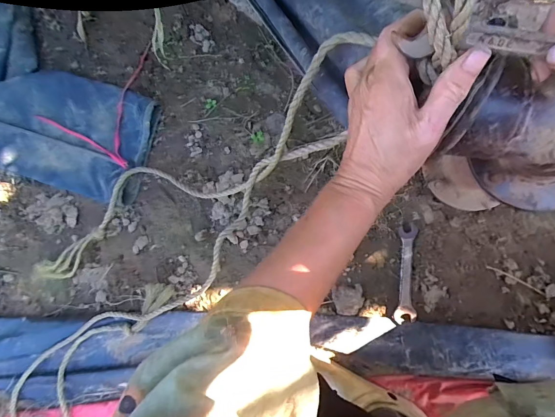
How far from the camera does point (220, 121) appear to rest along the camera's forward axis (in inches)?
23.03

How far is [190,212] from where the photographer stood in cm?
58.9

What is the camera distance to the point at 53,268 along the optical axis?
0.579 metres

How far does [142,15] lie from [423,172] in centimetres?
56.3

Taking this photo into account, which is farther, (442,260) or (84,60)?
(84,60)

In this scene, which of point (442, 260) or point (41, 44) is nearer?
point (442, 260)

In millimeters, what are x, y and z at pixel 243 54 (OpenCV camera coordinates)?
(-61, -271, 587)

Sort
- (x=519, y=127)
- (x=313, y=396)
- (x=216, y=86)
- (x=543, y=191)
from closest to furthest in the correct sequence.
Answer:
(x=313, y=396) < (x=519, y=127) < (x=543, y=191) < (x=216, y=86)

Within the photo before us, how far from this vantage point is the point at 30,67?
0.597 metres

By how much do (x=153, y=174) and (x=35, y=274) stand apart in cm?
29.0

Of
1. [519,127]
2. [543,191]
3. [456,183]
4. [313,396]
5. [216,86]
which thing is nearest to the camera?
[313,396]

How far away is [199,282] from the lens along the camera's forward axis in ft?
1.979

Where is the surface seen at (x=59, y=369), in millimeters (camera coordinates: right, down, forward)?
(-381, 281, 577)

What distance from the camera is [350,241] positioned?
0.243 meters

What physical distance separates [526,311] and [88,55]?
33.58 inches

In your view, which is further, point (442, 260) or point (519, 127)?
point (442, 260)

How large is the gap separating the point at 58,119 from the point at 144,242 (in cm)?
26.9

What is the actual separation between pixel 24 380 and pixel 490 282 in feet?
2.676

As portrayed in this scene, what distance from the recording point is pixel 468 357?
1.725ft

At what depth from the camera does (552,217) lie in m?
0.532

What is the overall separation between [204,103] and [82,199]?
0.287 meters

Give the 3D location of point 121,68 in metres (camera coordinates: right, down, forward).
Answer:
(-0.283, -0.252, 0.600)

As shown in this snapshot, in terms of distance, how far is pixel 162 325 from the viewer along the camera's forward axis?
0.595 metres
